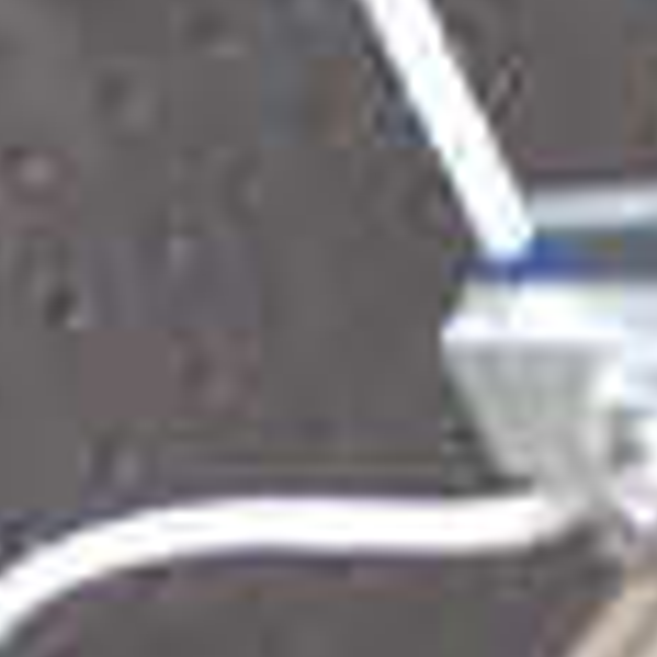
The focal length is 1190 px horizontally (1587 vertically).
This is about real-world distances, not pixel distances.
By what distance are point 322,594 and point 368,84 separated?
0.094 m

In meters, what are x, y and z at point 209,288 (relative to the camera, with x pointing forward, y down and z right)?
(0.262, -0.007, -0.026)

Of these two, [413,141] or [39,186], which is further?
[413,141]

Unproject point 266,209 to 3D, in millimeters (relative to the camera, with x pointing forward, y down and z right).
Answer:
(272, -20, -14)

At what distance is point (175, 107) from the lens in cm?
25.5

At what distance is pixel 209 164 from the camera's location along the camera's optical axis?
262 mm

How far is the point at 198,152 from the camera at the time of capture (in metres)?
0.260

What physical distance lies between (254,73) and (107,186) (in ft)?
0.143

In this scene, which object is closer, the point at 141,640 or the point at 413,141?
the point at 141,640

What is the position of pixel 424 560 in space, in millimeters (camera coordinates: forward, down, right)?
(307, 45, 25)

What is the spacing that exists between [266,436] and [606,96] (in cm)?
14.8

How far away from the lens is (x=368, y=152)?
0.958ft

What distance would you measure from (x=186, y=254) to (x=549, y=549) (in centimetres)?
13.9

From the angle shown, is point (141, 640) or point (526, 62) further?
point (526, 62)

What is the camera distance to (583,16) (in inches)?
13.70

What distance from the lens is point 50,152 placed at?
23.6 centimetres

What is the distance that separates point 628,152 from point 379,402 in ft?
0.394

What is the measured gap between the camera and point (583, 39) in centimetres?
34.8

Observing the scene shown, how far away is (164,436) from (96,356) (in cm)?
2.1

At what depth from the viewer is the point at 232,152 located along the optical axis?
0.870ft

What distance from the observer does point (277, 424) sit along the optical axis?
0.903 ft
